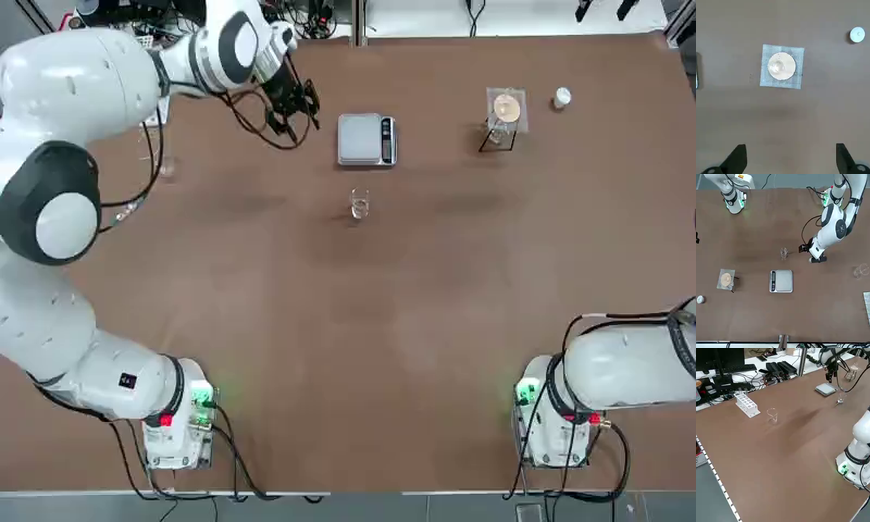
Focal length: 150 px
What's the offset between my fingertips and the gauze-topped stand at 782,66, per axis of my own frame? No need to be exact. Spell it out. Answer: left by forty-nine millimetres, then up by ninety-two millimetres, then forward by three hundred fifteen millimetres
